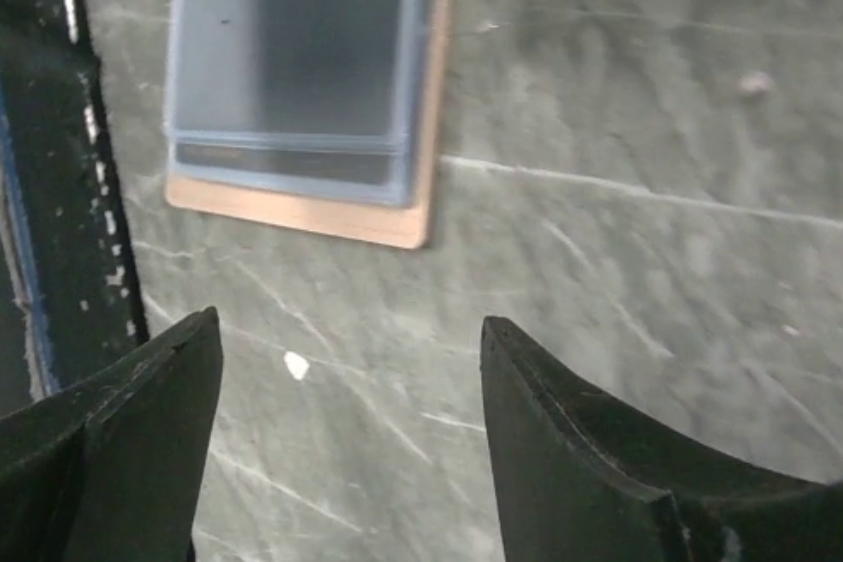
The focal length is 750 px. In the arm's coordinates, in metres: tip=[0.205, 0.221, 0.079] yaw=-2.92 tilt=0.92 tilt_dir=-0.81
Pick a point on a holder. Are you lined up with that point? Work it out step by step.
Holder: at (304, 55)
Going straight down, the gripper lands at: (497, 282)
Offset right in the picture ≈ -0.065 m
Offset up in the picture ≈ 0.066 m
Picture right, in the arm's axes = (cos(yaw), sin(yaw)) = (cos(-2.92), sin(-2.92)) = (-0.976, -0.220)
Picture up, in the arm's axes = (-sin(yaw), cos(yaw)) = (0.220, -0.976)
Move = offset right * picture right + offset up * picture up = -0.065 * (-0.976, -0.220) + 0.066 * (0.220, -0.976) = (0.078, -0.050) m
New position = tip + move = (0.205, 0.221) + (0.078, -0.050) = (0.283, 0.171) m
Length of the move = sqrt(0.078^2 + (-0.050)^2) = 0.093 m
Lined up (within 0.02 m)? 0.093 >= 0.02, so no
